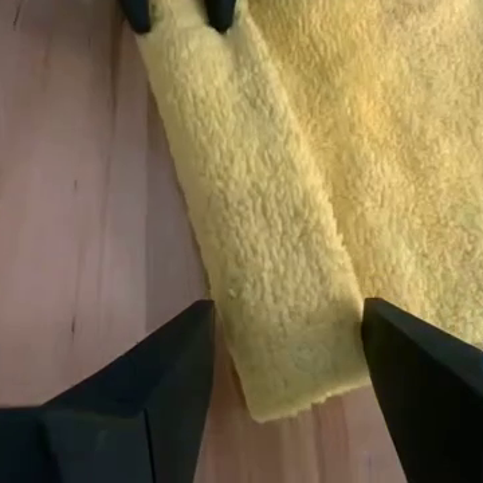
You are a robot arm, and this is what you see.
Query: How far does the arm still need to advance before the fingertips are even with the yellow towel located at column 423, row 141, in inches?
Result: 2.3 inches
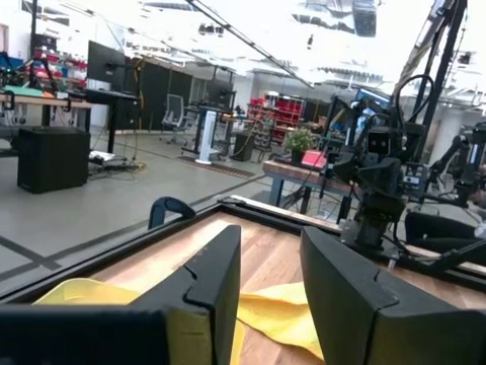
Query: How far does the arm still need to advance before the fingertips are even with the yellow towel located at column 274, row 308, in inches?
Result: 9.1 inches
